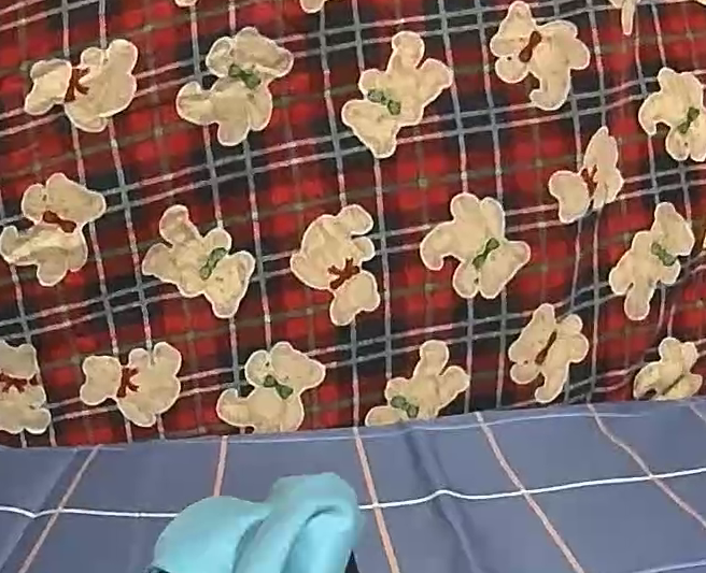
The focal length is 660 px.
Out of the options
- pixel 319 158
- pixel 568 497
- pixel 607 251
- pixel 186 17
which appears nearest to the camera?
pixel 568 497

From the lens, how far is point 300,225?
428 mm

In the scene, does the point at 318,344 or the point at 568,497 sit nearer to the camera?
the point at 568,497

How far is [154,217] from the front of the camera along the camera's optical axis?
404 millimetres

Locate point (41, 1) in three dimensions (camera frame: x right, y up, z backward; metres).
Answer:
(-0.185, 0.187, -0.355)

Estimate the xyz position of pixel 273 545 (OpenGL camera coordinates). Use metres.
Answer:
(-0.011, -0.039, -0.093)

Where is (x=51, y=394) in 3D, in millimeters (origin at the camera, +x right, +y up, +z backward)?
(-209, -71, -421)

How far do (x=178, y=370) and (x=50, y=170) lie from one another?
0.160 metres

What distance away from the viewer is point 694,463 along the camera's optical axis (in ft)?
1.236

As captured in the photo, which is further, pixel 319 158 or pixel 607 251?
pixel 607 251

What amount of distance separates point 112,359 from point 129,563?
172mm

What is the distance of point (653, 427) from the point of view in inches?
17.08

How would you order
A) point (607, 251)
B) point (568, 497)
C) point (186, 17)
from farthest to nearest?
1. point (607, 251)
2. point (186, 17)
3. point (568, 497)

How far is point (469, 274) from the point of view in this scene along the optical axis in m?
0.448

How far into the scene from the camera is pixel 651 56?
0.443 meters

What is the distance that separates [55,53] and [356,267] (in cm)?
24.0

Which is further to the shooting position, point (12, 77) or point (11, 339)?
point (11, 339)

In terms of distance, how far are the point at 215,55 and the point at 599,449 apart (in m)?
0.346

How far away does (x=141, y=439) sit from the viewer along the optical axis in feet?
1.444

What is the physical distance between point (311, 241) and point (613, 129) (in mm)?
229

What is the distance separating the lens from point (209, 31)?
1.260 ft

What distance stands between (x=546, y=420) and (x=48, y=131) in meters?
0.383

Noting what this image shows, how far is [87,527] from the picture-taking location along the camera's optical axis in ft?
1.032
